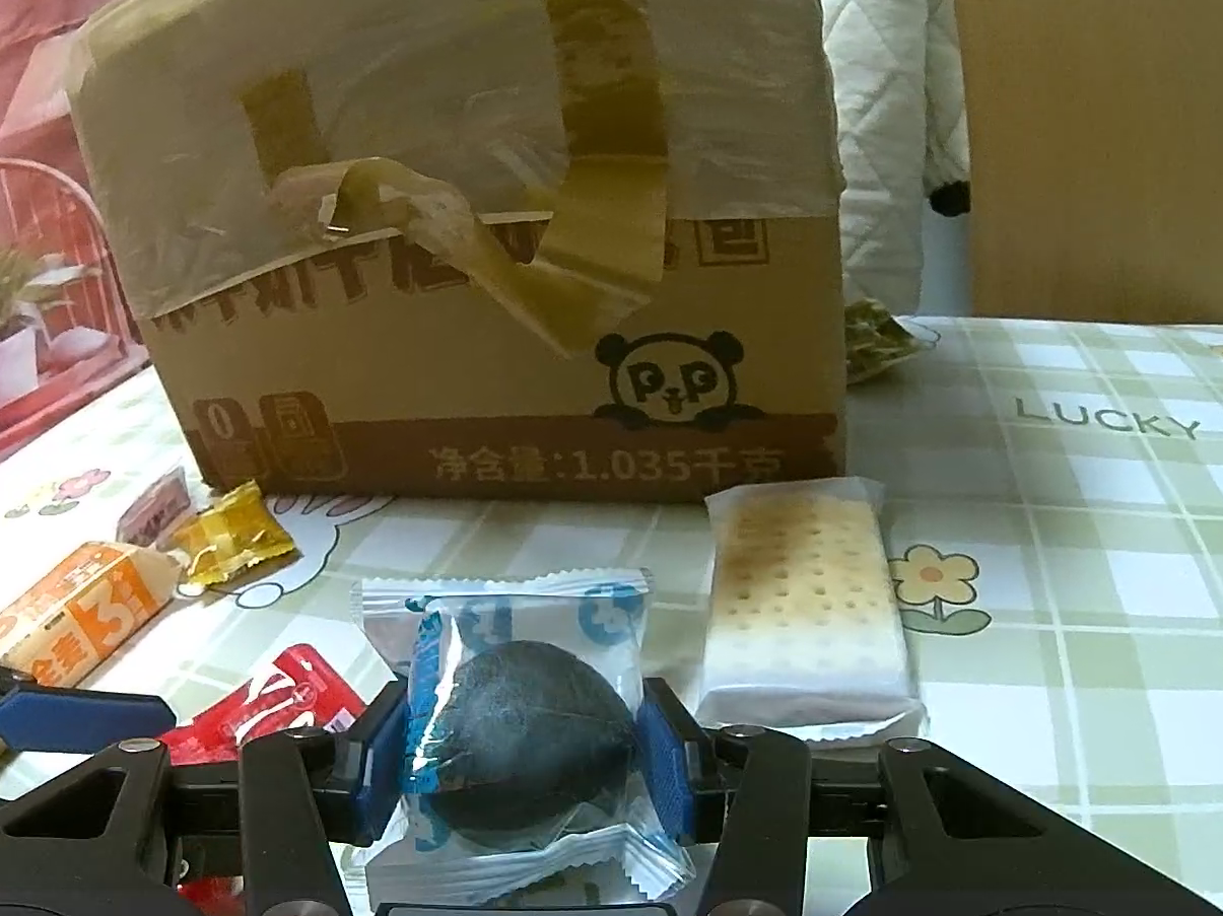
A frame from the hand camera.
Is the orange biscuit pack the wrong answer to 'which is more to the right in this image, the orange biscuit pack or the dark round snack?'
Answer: yes
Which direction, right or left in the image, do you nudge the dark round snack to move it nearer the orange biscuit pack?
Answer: left
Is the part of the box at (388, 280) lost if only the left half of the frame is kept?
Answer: no
